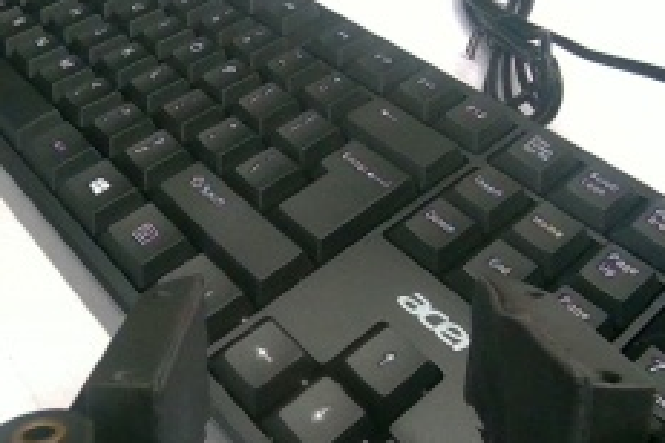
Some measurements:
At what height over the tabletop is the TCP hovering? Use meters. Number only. 0.044
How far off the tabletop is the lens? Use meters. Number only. 0.136
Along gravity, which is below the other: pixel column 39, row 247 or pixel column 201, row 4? pixel column 39, row 247
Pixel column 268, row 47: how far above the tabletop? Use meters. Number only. 0.023
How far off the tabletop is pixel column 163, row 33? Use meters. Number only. 0.022
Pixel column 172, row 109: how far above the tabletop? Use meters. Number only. 0.022
